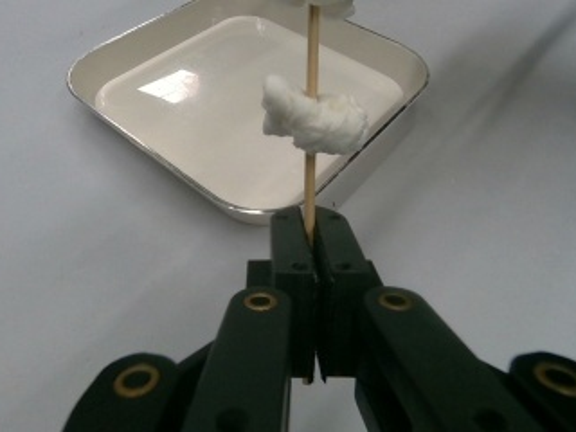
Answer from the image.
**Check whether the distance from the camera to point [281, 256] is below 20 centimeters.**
yes

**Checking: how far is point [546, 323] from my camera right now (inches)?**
6.0 inches

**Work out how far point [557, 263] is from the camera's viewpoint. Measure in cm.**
16.9 centimeters

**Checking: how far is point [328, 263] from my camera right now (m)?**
0.079 meters

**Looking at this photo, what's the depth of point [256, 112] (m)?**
0.208 meters

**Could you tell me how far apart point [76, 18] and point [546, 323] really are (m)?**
0.314 meters

